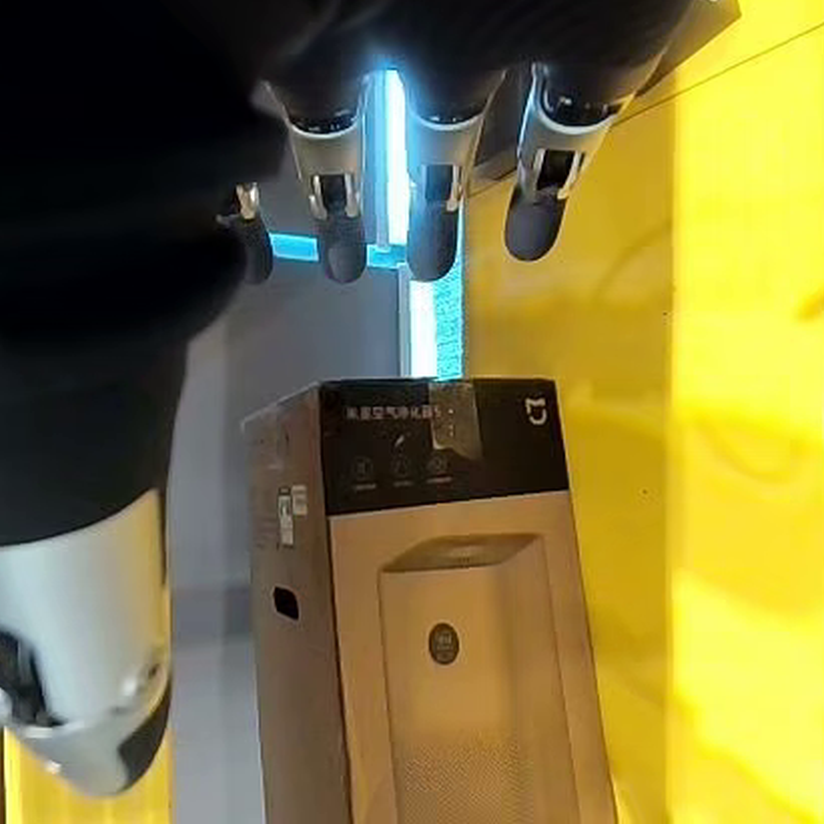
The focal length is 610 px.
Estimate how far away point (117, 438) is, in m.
0.073
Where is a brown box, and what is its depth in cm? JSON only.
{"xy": [430, 682], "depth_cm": 51.8}
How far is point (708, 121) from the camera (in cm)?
47.5
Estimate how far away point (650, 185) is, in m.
0.503
